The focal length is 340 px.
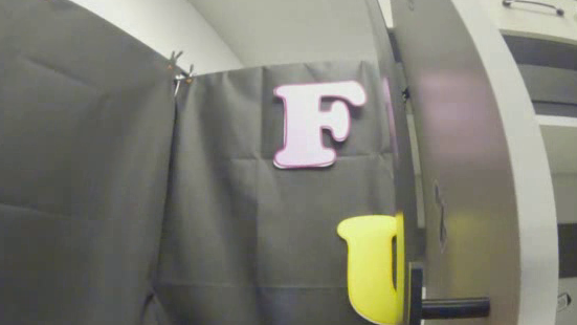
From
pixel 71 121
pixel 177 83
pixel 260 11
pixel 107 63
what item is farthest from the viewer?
pixel 260 11

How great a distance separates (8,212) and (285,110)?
0.89 m

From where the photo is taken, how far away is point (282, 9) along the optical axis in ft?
7.79

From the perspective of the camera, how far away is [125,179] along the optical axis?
36.65 inches

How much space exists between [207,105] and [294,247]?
0.68 metres

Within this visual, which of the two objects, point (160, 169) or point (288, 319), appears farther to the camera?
point (160, 169)

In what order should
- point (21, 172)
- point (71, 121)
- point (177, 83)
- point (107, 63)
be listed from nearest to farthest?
point (21, 172) < point (71, 121) < point (107, 63) < point (177, 83)

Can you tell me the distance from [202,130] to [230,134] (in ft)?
0.37

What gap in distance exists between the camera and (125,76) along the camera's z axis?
1059mm

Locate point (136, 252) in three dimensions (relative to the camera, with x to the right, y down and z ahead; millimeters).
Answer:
(-448, 281, 877)

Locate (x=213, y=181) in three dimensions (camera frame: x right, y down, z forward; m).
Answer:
(-0.240, 0.066, 1.050)

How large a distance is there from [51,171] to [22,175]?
0.09 m

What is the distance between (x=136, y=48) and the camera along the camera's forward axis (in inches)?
45.43

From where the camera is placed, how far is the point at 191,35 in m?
2.03

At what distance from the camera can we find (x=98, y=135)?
2.902ft

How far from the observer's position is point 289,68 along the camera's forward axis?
4.050ft

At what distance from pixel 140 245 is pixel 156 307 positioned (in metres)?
0.23

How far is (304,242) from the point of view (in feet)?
2.98

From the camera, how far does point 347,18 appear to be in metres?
2.40

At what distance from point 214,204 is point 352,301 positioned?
526 millimetres

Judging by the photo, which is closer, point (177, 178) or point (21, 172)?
point (21, 172)

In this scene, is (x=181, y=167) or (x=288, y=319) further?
(x=181, y=167)

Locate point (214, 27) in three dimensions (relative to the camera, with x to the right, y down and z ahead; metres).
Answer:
(-0.574, -1.286, 2.518)
